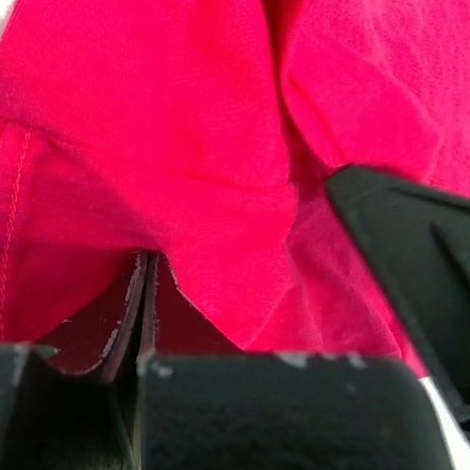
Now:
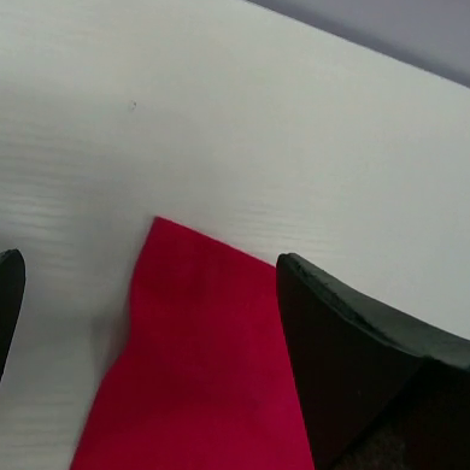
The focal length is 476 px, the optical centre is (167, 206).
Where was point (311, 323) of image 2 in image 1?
on the gripper
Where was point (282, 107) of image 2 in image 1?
out of view
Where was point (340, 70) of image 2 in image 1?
out of view
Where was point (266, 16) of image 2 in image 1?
out of view
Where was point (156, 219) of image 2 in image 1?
out of view
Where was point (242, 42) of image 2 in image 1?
out of view
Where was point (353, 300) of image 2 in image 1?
on the gripper
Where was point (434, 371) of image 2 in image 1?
on the gripper
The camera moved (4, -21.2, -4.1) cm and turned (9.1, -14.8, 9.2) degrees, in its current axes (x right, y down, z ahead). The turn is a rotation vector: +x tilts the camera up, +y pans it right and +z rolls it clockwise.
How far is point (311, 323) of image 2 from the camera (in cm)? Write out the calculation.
Match in image 1: it moves with the camera, so can't triangulate
Depth: about 11.5 cm
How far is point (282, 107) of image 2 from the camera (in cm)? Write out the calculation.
Match in image 1: out of view, so can't triangulate
Depth: about 20.6 cm
